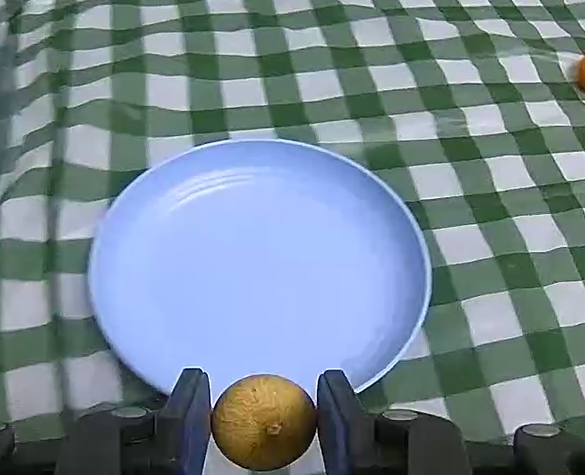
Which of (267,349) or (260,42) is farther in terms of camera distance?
(260,42)

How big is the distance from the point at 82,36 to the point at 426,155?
11.96 inches

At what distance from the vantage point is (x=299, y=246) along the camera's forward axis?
40.5 cm

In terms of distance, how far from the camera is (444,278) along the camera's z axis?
1.308ft

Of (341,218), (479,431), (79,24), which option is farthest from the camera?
(79,24)

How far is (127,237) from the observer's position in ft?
1.27

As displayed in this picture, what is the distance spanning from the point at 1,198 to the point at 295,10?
0.31m

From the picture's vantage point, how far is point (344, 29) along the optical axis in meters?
0.55

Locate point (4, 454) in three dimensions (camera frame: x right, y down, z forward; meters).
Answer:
(-0.043, 0.033, 0.087)

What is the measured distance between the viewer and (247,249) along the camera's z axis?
0.40 metres

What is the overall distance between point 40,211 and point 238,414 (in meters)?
0.31

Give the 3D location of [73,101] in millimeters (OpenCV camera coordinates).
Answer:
(-161, -100, 455)

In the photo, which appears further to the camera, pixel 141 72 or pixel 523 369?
pixel 141 72

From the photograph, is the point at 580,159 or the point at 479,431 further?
the point at 580,159

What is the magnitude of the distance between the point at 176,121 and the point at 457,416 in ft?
0.94

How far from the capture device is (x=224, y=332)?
365 mm

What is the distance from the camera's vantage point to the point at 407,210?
15.71 inches

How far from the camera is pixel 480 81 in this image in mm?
516

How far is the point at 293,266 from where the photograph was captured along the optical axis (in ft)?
1.30

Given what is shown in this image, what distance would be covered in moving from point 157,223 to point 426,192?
0.18 metres

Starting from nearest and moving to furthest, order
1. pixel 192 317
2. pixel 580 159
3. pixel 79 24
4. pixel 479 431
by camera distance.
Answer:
pixel 479 431 → pixel 192 317 → pixel 580 159 → pixel 79 24

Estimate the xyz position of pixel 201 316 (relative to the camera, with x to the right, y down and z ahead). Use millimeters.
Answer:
(-52, 45, 369)

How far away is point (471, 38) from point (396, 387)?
337 millimetres
